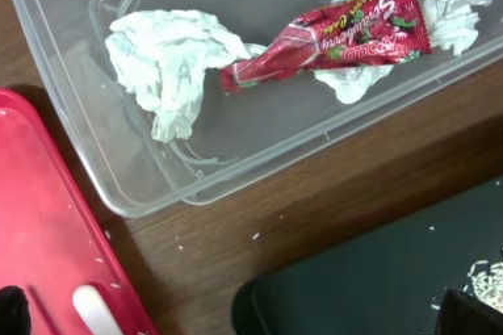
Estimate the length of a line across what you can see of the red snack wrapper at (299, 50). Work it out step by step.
Physical size ≈ 13.2 cm
Opposite edges: (222, 77), (419, 11)
Size in pixels = √((419 − 222)² + (77 − 11)²) = 208 px
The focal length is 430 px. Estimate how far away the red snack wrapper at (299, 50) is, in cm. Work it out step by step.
Depth = focal length × physical size / size in pixels = 430 × 13.2 / 208 = 27.3 cm
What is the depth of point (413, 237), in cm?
29.2
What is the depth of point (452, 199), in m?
0.287
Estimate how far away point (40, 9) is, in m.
0.240
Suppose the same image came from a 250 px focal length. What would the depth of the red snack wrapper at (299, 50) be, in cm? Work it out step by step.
Depth = focal length × physical size / size in pixels = 250 × 13.2 / 208 = 15.9 cm
